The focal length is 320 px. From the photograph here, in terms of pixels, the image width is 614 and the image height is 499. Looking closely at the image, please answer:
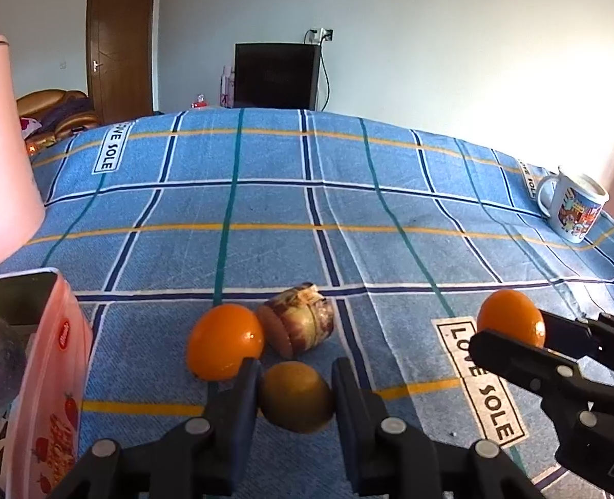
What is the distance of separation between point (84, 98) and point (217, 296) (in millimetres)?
3660

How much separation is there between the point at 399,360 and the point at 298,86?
1623mm

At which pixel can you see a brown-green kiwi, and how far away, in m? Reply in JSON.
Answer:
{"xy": [298, 402], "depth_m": 0.094}

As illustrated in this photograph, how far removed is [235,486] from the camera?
0.059 metres

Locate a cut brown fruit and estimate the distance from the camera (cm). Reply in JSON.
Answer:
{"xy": [299, 323], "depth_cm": 14.6}

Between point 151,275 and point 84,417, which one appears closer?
point 84,417

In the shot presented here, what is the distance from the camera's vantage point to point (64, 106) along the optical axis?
224.9 cm

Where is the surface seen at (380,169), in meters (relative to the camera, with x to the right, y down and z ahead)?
(0.088, -0.097, 0.361)

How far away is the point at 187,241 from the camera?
23.1 centimetres

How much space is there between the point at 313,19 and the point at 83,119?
2.329 metres

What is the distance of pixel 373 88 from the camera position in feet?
4.472

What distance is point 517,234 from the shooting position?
31.9 cm

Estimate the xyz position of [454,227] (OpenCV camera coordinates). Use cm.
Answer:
(15.4, -2.7, 30.3)

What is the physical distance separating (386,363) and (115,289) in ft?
0.586

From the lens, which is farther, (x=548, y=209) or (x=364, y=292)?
(x=548, y=209)

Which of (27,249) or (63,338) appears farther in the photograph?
(27,249)

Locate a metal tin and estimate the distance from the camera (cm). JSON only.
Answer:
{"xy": [59, 327], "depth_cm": 11.1}

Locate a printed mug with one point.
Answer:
(573,207)

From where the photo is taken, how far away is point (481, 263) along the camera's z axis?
0.262 m

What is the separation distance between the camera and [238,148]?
33.5cm

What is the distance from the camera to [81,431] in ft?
0.337
